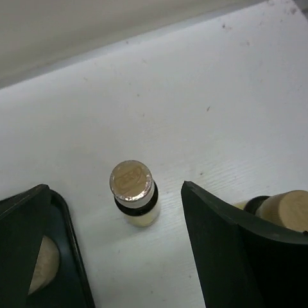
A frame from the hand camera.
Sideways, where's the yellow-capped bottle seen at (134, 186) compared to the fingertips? right by 1.2 cm
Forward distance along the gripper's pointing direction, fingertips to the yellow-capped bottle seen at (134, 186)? 0.7 cm
